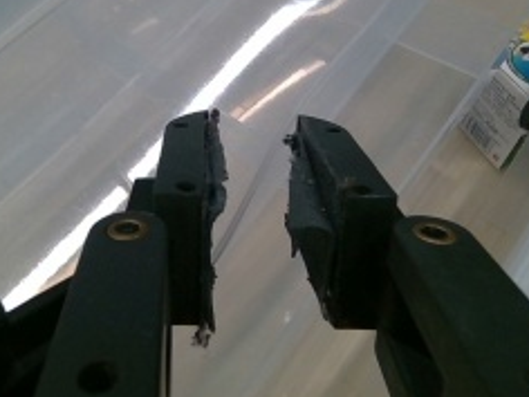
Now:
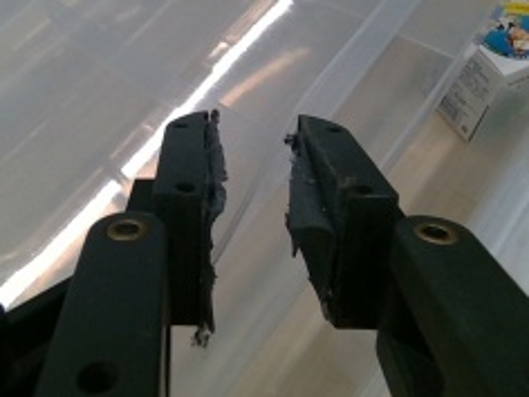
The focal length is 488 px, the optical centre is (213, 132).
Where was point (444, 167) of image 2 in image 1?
[476, 195]
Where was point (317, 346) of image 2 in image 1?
[350, 379]
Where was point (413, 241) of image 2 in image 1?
on the gripper
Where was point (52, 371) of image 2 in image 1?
on the gripper
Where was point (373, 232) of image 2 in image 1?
on the gripper
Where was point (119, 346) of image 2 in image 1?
on the gripper
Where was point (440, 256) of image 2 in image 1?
on the gripper
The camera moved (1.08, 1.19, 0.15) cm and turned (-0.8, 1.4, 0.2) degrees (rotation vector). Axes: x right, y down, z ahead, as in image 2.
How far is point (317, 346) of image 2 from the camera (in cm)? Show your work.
In image 1: (350, 379)
Lens distortion: small
Corrected for the turn = (350, 379) rotated by (0.8, -1.4, -0.2) degrees = (337, 368)
Parallax in y = 368 - 346 = 22 px
Pixels from centre = 368 - 132 = 236 px
Depth = (focal length * move down - pixels from centre * move ahead) / parallax = (488 * 1.19 - 236 * 0.15) / 22 = (580.72 - 35.4) / 22 = 545.32 / 22 = 24.8 cm
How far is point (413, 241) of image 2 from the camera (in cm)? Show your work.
In image 1: it moves with the camera, so can't triangulate
Depth ~ 7.0 cm
